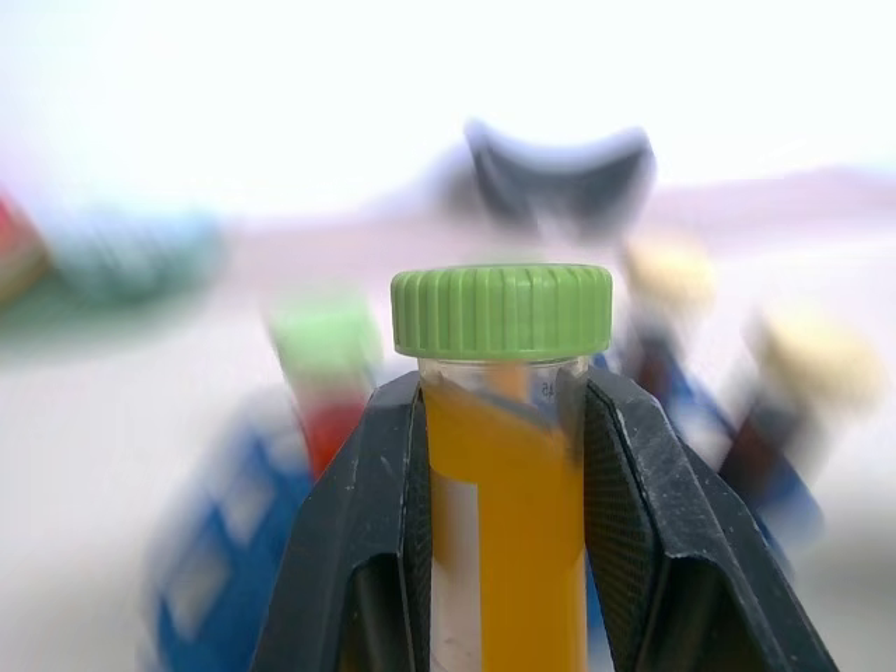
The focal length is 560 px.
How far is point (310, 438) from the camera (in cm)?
19.4
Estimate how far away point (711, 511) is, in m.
0.061
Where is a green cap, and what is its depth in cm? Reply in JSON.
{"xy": [514, 311], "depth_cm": 7.0}
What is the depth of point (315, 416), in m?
0.188
